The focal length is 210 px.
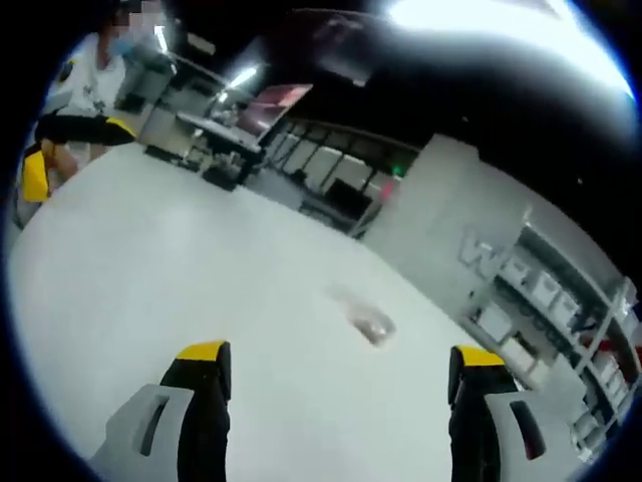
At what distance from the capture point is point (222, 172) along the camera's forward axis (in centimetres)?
47.5

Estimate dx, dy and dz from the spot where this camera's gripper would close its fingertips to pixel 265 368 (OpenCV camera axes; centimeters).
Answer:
(-6.4, 3.8, 1.4)

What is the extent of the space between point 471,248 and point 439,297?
0.727 meters

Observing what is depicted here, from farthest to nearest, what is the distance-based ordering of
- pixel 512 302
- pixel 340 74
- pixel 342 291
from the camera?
1. pixel 512 302
2. pixel 340 74
3. pixel 342 291

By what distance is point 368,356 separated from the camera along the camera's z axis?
0.240 meters

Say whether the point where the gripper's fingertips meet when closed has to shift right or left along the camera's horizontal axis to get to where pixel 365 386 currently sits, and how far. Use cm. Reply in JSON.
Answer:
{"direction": "right", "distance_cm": 2.2}

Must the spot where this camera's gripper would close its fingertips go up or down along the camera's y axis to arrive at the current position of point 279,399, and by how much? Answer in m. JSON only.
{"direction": "down", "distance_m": 0.053}

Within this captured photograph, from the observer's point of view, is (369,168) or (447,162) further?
(369,168)

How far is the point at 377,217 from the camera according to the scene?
9.601 ft

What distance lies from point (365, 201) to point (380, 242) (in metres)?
0.681

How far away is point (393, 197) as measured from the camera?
285.1 centimetres

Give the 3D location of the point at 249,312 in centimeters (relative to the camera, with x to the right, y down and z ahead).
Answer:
(-8.1, 6.2, 18.8)

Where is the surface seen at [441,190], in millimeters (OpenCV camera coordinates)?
(1433, -778, 2474)

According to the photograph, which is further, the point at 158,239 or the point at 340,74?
the point at 340,74

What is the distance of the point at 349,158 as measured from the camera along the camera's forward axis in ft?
13.403

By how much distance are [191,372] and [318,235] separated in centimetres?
62.6

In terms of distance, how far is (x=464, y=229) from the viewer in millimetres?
2290

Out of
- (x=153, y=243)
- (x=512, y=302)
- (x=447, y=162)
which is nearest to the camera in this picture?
(x=153, y=243)

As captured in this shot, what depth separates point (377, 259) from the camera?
101.8 centimetres

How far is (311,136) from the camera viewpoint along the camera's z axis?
4738mm

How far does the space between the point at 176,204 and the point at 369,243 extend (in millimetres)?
2765

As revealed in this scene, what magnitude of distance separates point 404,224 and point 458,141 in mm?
1541

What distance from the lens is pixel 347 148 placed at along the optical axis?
163.71 inches

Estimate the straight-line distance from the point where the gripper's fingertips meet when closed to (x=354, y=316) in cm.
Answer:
18.3

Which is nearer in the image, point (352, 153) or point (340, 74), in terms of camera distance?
point (340, 74)

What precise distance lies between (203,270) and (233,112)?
4446mm

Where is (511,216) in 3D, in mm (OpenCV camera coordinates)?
(2211, -409, 1936)
